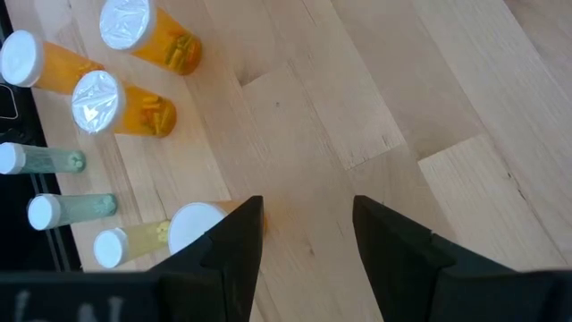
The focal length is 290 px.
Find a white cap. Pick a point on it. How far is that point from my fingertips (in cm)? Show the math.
Where the fingertips would meet: at (313, 211), depth ≈ 10.9 cm
White cap: at (22, 47), depth ≈ 23.1 cm
Ahead = object depth - fingertip depth = 23.1 - 10.9 = 12.2 cm
Right of the fingertips ≈ -22.1 cm
Down from the fingertips ≈ -11.0 cm
Total distance = √(ahead² + right² + down²) = √(12.2² + (-22.1)² + (-11.0)²) = 27.5 cm
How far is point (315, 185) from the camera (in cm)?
22.0
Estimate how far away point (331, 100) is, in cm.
21.9
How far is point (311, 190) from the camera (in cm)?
22.1
